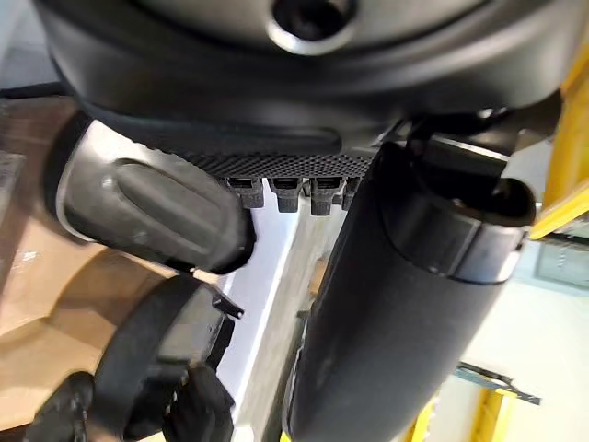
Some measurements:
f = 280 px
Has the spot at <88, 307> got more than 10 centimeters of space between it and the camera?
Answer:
Yes
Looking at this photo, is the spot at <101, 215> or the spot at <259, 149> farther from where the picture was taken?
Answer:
spot at <101, 215>
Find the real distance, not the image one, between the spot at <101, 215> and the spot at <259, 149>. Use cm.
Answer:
26.4
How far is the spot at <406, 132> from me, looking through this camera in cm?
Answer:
5.2
